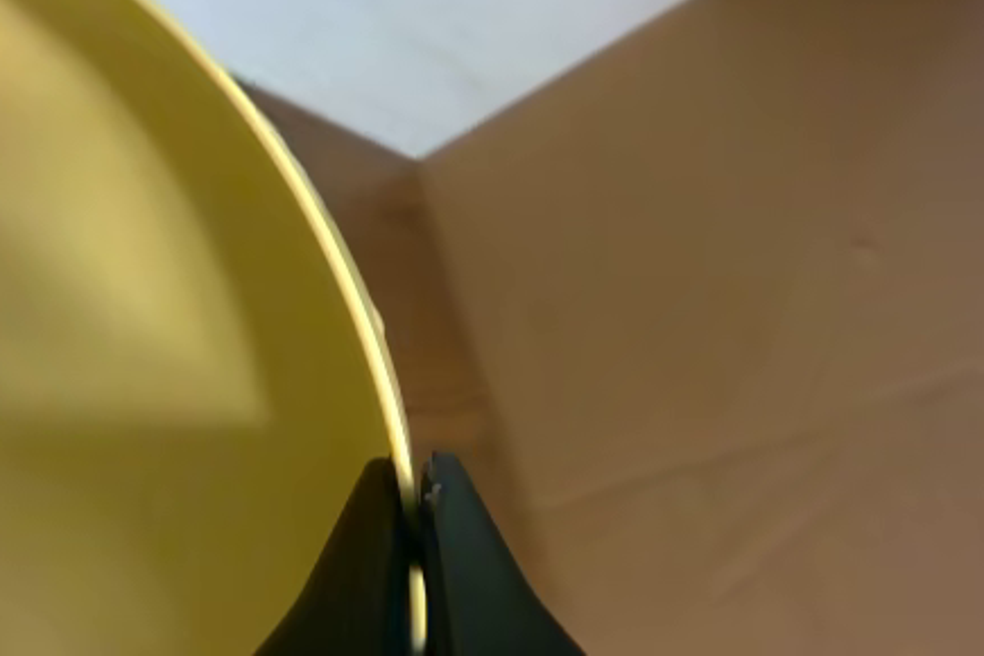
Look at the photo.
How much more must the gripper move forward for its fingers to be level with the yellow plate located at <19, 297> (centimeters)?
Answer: 4.1 cm.
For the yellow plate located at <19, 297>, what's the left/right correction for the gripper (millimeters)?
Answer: Left by 66 mm.
